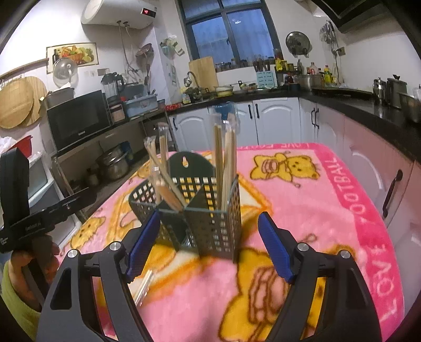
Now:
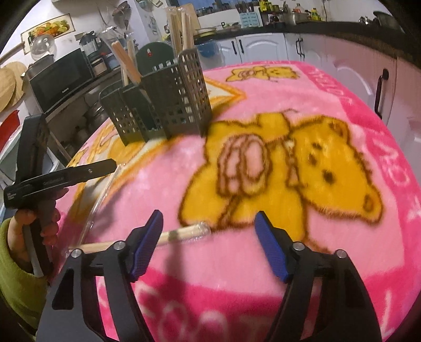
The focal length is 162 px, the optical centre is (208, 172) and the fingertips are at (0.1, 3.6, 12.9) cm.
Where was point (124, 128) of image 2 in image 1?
[154, 235]
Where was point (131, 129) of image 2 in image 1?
[162, 237]
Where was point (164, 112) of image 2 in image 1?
[201, 239]
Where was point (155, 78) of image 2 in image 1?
[198, 215]
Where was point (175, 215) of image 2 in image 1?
[215, 334]
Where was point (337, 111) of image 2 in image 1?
[349, 232]
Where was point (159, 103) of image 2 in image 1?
[198, 232]
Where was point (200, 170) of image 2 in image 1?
[234, 299]
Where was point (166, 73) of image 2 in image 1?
[211, 215]
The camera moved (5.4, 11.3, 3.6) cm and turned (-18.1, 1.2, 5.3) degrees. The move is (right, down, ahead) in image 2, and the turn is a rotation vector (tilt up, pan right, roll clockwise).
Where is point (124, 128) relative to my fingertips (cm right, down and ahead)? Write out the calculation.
Match in image 1: (154, 235)
Lens distortion: too large to triangulate
Depth by eye ~ 26.0 cm
Right of the camera ~ -15.5 cm
Down from the camera ~ -8.1 cm
Offset = (right, down, depth) - fingertips = (-15.5, -8.1, 26.0) - (0.1, 3.6, 12.9) = (-15.6, -11.7, 13.1) cm
Would closing now pinch that exact spot? no
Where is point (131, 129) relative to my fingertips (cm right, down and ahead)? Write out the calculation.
Match in image 1: (162, 237)
Lens distortion: too large to triangulate
Depth by eye ~ 25.8 cm
Right of the camera ~ -13.8 cm
Down from the camera ~ -7.7 cm
Offset = (right, down, depth) - fingertips = (-13.8, -7.7, 25.8) - (0.1, 3.6, 12.9) = (-13.9, -11.3, 12.9) cm
Would closing now pinch that exact spot? no
